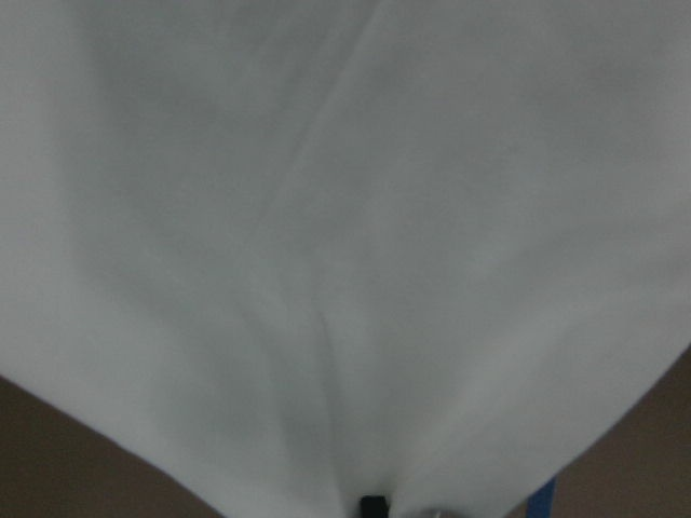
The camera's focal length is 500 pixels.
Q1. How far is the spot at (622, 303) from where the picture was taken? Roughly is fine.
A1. Approx. 17 centimetres

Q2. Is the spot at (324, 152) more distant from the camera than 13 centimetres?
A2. Yes

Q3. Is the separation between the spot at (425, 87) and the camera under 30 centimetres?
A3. Yes

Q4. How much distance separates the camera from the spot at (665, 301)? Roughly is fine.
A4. Approx. 17 centimetres

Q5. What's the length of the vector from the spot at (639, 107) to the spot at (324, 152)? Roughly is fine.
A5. Approx. 10 centimetres

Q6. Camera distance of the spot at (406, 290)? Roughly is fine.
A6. Approx. 18 centimetres

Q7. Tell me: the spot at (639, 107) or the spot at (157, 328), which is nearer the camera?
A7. The spot at (639, 107)

